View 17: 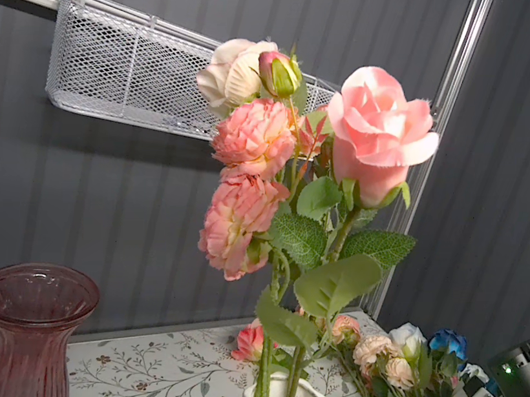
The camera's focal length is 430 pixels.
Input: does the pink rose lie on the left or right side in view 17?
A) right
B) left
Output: A
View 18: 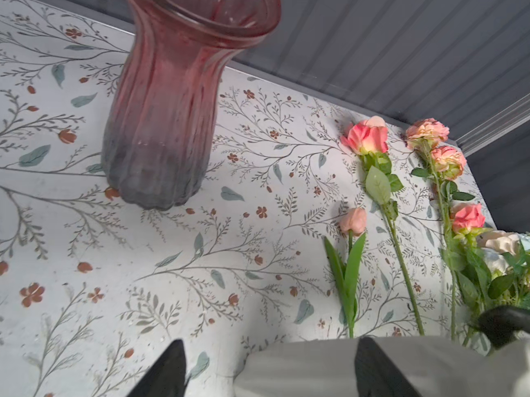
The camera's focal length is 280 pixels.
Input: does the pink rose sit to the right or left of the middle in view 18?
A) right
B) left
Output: A
